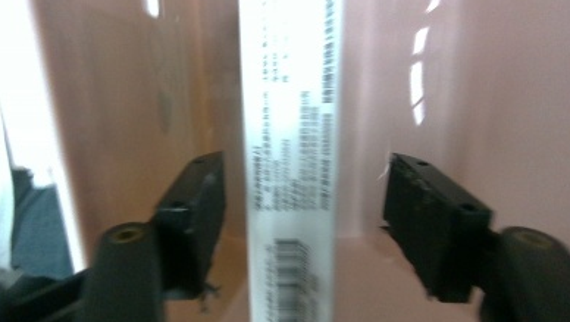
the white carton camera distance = 8.2cm
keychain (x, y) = can't see any keychain
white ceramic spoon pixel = no white ceramic spoon in view
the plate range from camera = plate not visible
